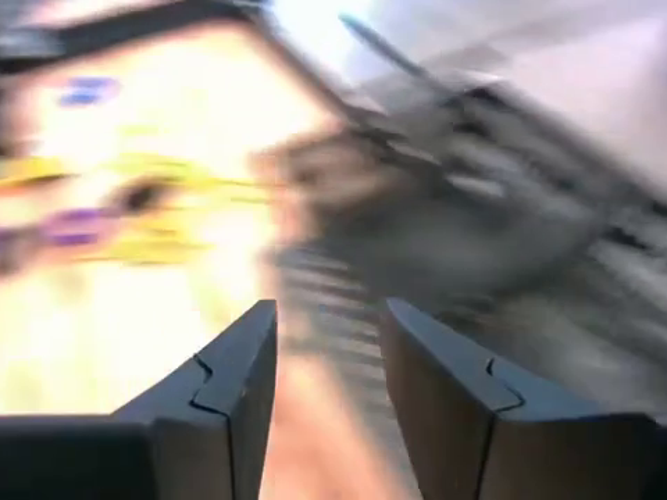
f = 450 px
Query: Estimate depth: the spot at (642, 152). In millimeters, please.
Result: 566
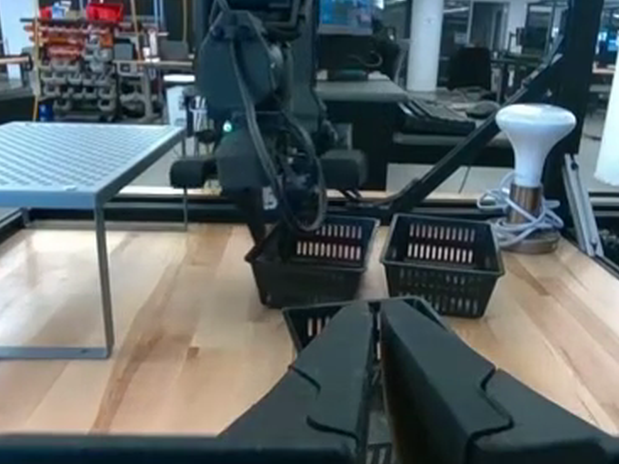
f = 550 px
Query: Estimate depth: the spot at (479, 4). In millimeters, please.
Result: 3475
